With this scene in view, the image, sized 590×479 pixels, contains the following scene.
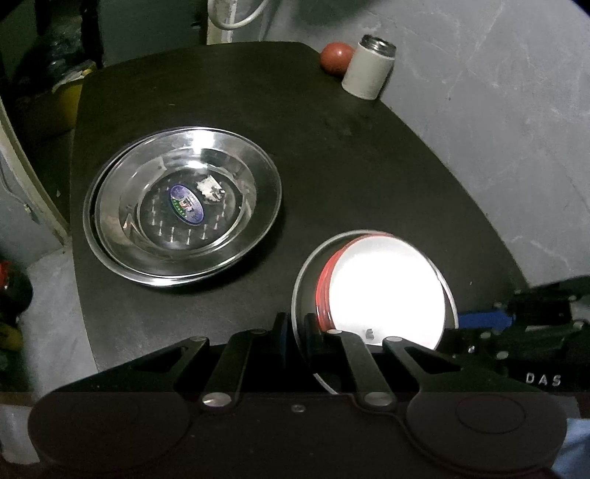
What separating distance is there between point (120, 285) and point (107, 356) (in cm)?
5.9

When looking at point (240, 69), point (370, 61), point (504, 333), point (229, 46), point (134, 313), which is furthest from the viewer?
point (229, 46)

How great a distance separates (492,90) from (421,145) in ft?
0.505

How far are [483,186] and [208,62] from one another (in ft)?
1.629

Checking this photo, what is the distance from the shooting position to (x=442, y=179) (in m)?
0.352

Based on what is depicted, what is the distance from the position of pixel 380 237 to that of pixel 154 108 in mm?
330

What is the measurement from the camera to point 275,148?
298 mm

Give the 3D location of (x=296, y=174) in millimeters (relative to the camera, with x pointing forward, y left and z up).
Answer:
(285, 3, 84)

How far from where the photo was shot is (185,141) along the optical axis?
239 mm

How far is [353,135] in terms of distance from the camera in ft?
1.135

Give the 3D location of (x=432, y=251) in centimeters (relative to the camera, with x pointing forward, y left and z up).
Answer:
(27.9, -14.6, 0.2)

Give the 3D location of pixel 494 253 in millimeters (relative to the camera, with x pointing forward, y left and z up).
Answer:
(310, -268, 0)

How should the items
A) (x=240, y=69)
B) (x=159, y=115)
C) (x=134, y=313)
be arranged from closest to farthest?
(x=134, y=313) < (x=159, y=115) < (x=240, y=69)

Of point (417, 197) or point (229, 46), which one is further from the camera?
point (229, 46)

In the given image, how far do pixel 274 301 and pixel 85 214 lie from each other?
17.6 cm

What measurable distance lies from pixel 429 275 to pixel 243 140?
0.201 m

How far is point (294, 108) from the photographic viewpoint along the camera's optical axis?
34.8cm

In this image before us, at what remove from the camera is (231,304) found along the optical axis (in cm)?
20.4

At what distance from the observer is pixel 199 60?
0.381m

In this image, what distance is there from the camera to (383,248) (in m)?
0.179

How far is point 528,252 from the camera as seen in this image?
297 millimetres

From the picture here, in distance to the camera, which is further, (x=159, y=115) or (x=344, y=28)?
(x=344, y=28)
